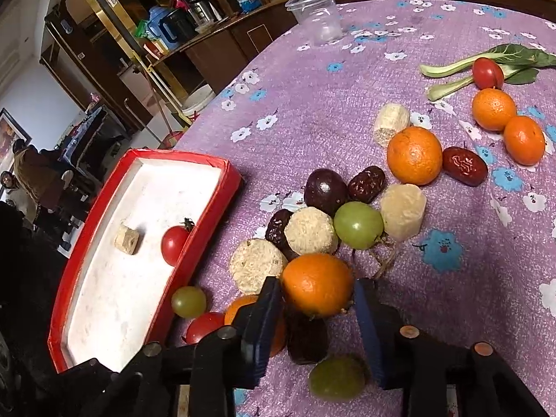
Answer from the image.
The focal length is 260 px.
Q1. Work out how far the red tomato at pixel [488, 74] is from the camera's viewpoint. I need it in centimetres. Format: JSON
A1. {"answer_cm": 15.8}

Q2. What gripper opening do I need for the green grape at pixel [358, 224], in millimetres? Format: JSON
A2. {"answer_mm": 27}

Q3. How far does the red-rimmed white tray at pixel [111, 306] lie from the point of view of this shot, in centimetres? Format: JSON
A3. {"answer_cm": 18.8}

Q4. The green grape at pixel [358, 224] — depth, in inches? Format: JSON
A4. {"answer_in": 5.3}

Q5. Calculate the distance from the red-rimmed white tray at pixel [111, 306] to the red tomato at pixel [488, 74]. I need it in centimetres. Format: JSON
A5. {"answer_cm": 41.9}

